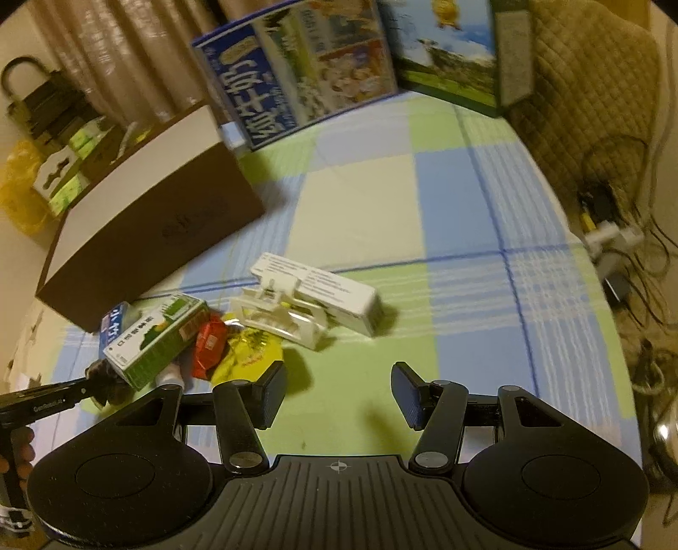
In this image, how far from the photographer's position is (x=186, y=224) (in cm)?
34.2

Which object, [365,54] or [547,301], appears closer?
[547,301]

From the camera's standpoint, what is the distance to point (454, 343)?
23.6 cm

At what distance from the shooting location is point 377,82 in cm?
44.5

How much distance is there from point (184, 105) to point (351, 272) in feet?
5.662

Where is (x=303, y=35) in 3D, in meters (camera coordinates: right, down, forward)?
(-0.052, -0.378, 0.350)

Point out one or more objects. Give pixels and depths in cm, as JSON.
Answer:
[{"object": "brown box", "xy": [143, 220], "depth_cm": 30.8}, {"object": "scrunchie", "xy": [106, 380], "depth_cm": 26.4}, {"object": "yellow packet", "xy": [254, 355], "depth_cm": 24.8}, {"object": "white box", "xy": [313, 296], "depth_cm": 25.3}]

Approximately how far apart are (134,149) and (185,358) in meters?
0.395

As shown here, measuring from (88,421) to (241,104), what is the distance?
1.666 feet

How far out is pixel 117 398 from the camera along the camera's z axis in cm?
28.7

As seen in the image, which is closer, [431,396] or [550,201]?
[431,396]

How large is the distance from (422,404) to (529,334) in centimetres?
17.7

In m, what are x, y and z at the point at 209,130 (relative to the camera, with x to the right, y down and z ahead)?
(-0.227, -0.284, 0.470)

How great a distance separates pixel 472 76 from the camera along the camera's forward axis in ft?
1.126

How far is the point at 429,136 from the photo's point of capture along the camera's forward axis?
0.383 metres

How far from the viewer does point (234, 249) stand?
1.206 ft

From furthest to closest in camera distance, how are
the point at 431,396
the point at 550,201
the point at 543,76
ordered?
the point at 543,76, the point at 550,201, the point at 431,396

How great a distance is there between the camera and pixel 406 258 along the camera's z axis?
29.2 centimetres
